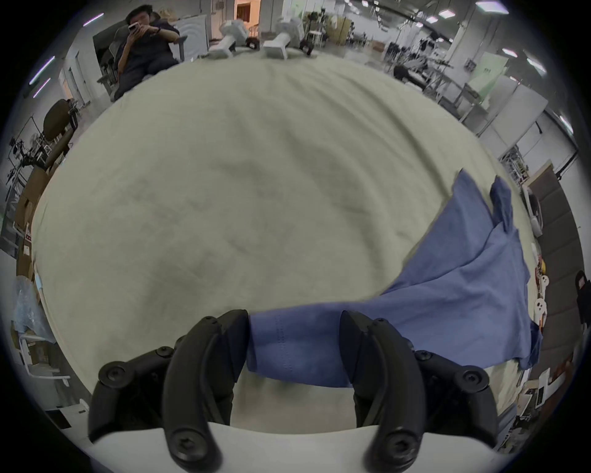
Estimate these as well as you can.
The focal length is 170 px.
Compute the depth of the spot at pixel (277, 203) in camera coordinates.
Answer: Roughly 0.140 metres.
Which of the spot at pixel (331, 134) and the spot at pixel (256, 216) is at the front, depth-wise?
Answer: The spot at pixel (256, 216).
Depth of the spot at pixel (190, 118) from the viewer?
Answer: Roughly 0.179 metres.
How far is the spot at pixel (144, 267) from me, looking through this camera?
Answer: Roughly 0.106 metres.
